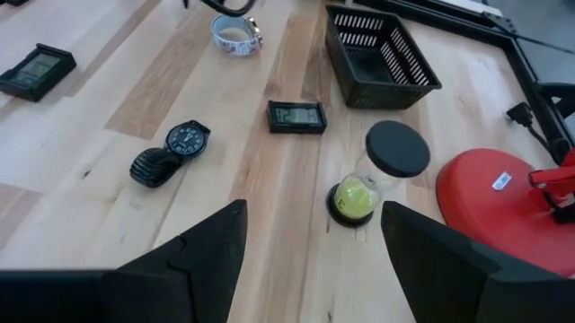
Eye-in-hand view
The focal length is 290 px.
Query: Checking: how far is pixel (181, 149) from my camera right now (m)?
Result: Around 0.266 meters
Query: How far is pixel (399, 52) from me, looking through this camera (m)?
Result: Around 0.408 meters
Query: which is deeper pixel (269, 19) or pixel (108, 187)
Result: Pixel (269, 19)
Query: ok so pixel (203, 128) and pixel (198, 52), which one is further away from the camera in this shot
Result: Pixel (198, 52)
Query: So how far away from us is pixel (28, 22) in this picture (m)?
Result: Around 0.331 meters
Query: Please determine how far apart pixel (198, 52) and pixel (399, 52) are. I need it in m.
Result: Around 0.272 meters
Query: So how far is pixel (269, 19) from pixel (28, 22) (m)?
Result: Around 0.294 meters
